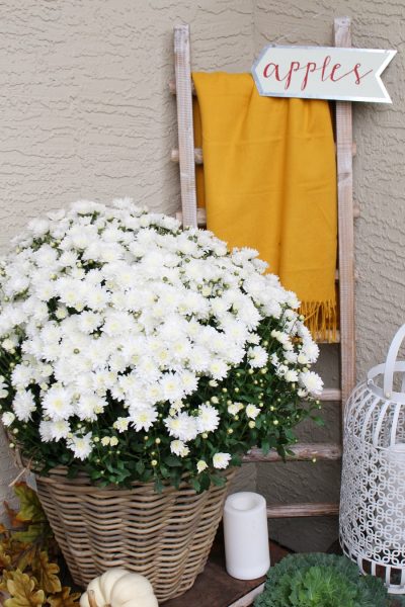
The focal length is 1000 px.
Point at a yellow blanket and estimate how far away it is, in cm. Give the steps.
Position in the image: (271, 185)
Edge pixels: (225, 74), (332, 339)
Size in the image = sqrt((332 - 225)^2 + (339 - 74)^2) = 286 px
Actual size ≈ 59.1 cm
Depth = focal length * actual size / size in the image = 1000 * 59.1 / 286 = 206.6 cm
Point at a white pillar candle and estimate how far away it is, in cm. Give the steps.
Position in the image: (246, 535)
Edge pixels: (244, 492), (248, 579)
Size in the image = sqrt((248 - 244)^2 + (579 - 492)^2) = 87 px
Actual size ≈ 15.8 cm
Depth = focal length * actual size / size in the image = 1000 * 15.8 / 87 = 181.6 cm
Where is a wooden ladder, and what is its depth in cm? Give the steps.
Position in the image: (343, 244)
Edge pixels: (185, 25), (335, 511)
Size in the image = sqrt((335 - 185)^2 + (511 - 25)^2) = 509 px
Actual size ≈ 105.8 cm
Depth = focal length * actual size / size in the image = 1000 * 105.8 / 509 = 207.9 cm
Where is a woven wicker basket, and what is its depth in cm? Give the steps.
Position in the image: (134, 528)
Edge pixels: (47, 514), (211, 540)
Size in the image = sqrt((211 - 47)^2 + (540 - 514)^2) = 166 px
Actual size ≈ 27.9 cm
Depth = focal length * actual size / size in the image = 1000 * 27.9 / 166 = 168.1 cm
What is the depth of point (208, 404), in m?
1.564
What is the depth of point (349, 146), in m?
2.065
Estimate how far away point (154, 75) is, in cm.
208.1
